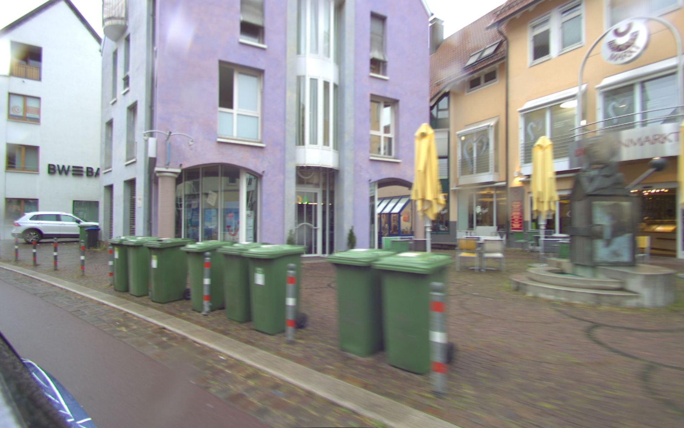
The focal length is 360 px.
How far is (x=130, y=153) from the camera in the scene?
14.2 m

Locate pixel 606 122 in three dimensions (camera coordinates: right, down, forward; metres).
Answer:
(9.62, -3.14, 12.68)

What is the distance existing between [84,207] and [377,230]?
22357 mm

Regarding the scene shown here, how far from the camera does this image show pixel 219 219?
11.0m

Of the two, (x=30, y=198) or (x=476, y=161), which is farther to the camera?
(x=30, y=198)

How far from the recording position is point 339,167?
12.1 metres

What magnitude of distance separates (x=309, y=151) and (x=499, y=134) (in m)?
11.3

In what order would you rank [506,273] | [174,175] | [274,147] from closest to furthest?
[506,273] < [174,175] < [274,147]

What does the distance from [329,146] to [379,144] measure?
221 cm

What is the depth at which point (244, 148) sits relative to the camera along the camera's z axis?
33.3ft

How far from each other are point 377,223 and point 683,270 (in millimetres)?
8216

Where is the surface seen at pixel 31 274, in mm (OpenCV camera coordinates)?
(-8026, 1576, 9363)

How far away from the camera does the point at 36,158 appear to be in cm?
2314

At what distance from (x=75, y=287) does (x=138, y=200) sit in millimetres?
5793

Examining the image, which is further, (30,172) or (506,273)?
(30,172)

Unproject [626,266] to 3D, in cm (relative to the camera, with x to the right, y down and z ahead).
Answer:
(487, 87, 597)

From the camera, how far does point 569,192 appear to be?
6.44 meters

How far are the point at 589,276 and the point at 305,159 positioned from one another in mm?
7841

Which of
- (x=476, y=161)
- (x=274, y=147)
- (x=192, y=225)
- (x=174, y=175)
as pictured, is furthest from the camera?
(x=476, y=161)

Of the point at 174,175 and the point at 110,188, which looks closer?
the point at 174,175

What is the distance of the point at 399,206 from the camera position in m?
21.7

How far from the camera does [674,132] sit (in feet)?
33.6

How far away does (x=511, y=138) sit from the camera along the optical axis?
1636 centimetres
